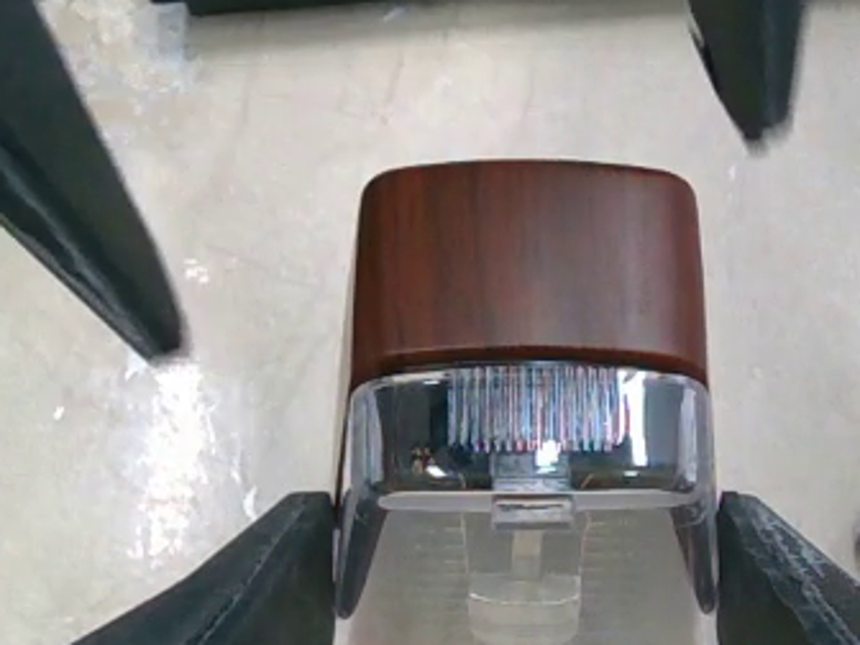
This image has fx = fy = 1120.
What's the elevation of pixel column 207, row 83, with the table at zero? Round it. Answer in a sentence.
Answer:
Its height is 0 inches.
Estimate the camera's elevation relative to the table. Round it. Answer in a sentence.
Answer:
It's 12 inches up.
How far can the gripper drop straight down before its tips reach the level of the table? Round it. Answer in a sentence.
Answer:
The drop is 6 inches.
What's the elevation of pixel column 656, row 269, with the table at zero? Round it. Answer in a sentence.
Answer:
Its height is 8 inches.
